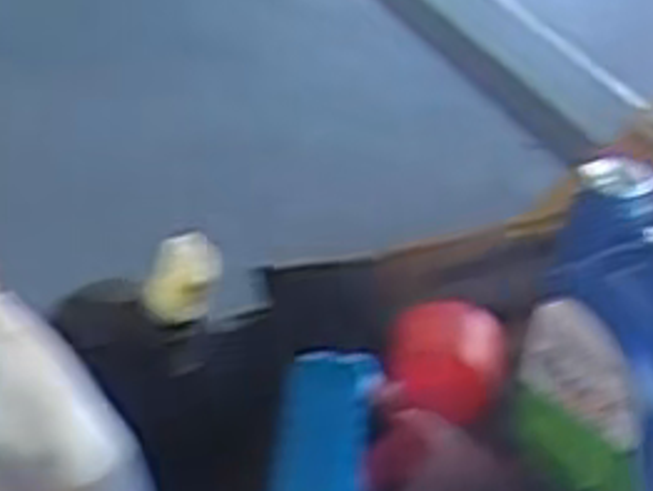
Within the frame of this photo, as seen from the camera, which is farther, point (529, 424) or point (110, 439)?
point (529, 424)

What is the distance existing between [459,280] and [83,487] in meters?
0.332

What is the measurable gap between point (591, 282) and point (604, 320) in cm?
2.1

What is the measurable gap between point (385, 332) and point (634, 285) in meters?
0.176

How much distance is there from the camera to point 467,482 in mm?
811

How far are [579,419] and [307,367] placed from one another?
156mm

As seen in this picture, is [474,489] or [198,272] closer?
[198,272]

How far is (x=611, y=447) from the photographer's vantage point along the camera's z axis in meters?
0.801

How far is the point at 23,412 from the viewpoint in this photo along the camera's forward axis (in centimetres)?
69.1

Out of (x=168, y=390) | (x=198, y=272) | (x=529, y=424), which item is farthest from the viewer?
(x=529, y=424)

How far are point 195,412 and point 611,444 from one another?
229 mm

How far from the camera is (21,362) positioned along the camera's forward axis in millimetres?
669

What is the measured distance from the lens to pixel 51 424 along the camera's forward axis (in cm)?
68.8

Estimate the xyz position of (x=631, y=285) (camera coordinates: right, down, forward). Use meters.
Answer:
(0.161, 0.021, 0.765)

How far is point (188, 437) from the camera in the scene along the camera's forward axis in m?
0.760

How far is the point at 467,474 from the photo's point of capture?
809 mm

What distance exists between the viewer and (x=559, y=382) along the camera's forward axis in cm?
81.1

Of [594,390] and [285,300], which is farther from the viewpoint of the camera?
[285,300]

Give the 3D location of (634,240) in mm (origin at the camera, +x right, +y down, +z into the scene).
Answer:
(163, -3, 765)

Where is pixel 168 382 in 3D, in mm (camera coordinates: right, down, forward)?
(-83, 72, 757)

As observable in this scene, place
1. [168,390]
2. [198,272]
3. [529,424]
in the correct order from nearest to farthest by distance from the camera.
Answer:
[198,272]
[168,390]
[529,424]

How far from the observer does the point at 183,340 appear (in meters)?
0.767

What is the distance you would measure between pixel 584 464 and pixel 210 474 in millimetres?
211
